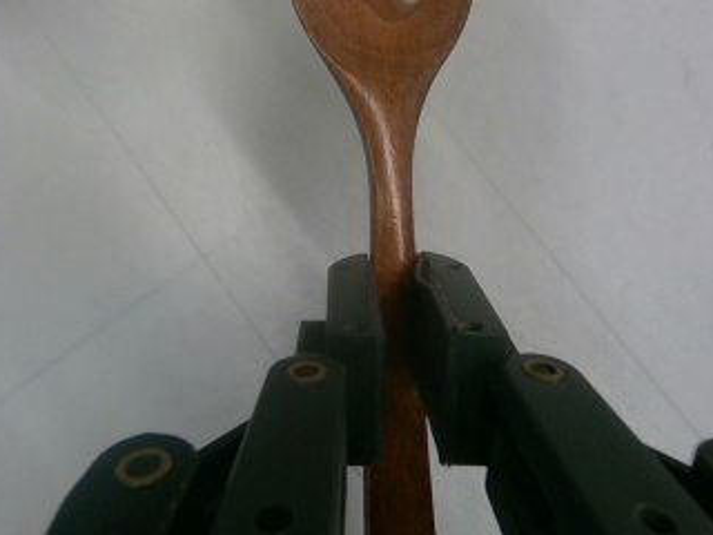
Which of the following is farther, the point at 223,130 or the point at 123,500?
the point at 223,130

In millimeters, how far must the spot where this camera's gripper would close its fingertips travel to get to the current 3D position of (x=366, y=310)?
34

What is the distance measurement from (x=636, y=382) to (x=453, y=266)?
0.108 m

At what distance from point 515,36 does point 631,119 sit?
2.02 inches

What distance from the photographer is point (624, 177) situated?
0.560 feet

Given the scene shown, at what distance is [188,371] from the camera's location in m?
0.154

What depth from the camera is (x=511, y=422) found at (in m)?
0.065

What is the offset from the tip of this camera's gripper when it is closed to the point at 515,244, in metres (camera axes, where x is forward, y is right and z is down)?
(0.053, 0.047, -0.014)

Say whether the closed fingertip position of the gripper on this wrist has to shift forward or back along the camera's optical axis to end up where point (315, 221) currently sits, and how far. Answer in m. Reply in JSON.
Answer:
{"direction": "forward", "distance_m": 0.050}

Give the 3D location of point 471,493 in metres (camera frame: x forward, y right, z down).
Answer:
(0.153, 0.036, 0.072)

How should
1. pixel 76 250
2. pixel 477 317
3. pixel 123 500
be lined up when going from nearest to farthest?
pixel 123 500 < pixel 477 317 < pixel 76 250

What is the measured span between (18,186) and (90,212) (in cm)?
2.6

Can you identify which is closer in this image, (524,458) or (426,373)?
(524,458)

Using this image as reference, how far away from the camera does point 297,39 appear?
0.172 metres

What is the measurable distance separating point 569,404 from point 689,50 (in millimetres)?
180

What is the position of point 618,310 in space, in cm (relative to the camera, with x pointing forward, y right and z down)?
(16.4, 8.8, 1.5)

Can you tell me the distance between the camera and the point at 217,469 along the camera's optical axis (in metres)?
0.063

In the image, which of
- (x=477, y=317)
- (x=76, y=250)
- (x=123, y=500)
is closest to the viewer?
(x=123, y=500)

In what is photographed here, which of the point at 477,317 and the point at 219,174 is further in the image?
the point at 219,174

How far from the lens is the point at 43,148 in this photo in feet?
0.529

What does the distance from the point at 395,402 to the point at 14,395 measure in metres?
0.130

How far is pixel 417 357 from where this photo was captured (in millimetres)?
89

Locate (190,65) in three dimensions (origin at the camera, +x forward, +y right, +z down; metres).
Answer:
(0.168, -0.058, -0.071)

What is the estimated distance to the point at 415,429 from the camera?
0.088 meters

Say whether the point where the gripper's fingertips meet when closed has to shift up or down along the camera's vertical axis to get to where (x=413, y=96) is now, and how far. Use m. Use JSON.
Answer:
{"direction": "up", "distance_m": 0.039}

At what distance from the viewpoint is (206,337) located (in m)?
0.155

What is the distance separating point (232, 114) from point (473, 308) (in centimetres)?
12.3
